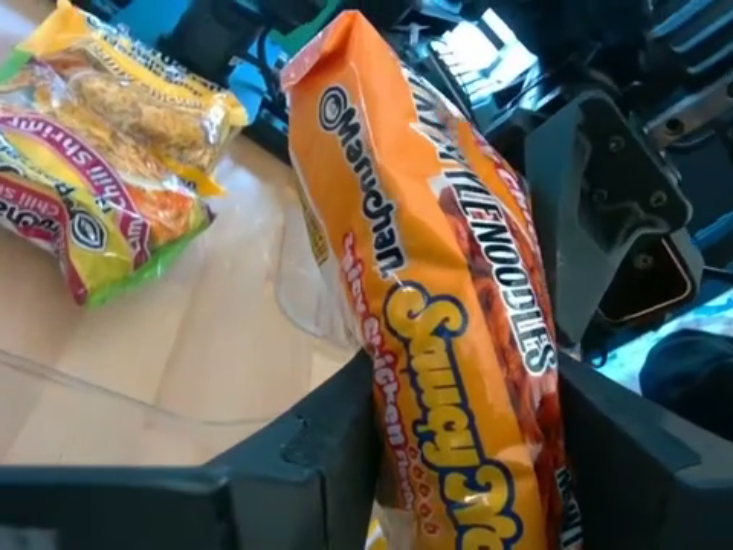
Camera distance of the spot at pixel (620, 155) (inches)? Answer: Depth: 6.0 inches.
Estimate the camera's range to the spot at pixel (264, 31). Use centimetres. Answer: That's 43.2 centimetres.
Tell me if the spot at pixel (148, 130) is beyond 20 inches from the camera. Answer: no
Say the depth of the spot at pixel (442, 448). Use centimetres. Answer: Somewhere near 7.4 centimetres.
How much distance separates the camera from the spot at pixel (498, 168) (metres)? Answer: Somewhere near 0.096 metres.
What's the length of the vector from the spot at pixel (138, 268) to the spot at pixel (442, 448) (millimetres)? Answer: Around 246 millimetres, point to point.
